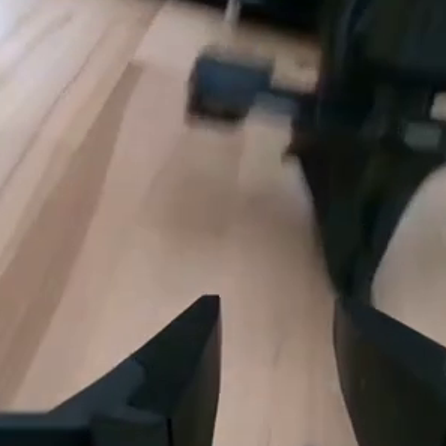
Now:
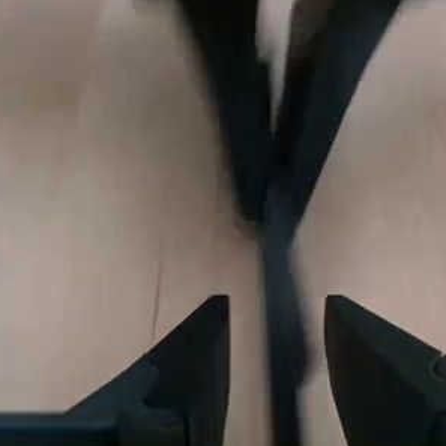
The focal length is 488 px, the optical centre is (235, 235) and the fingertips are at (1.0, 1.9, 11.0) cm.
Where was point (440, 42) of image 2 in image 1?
out of view
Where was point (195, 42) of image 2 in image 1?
[310, 191]
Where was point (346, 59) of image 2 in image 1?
[397, 198]
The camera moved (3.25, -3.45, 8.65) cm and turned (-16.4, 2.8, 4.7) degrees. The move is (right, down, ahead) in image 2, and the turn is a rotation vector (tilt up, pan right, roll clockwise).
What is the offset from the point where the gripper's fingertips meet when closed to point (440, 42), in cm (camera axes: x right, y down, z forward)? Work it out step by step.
In image 1: out of view, so can't triangulate
Depth ≈ 19.9 cm
Right of the camera = (x - centre x) × depth / focal length = (440 - 235) × 19.9 / 488 = 8.4 cm
Down from the camera = (y - centre y) × depth / focal length = (42 - 235) × 19.9 / 488 = -7.9 cm
Offset = (right, down, depth) - fingertips = (8.4, -7.9, 19.9) - (1.0, 1.9, 11.0) = (7.4, -9.8, 8.9) cm
Between the fingers? no
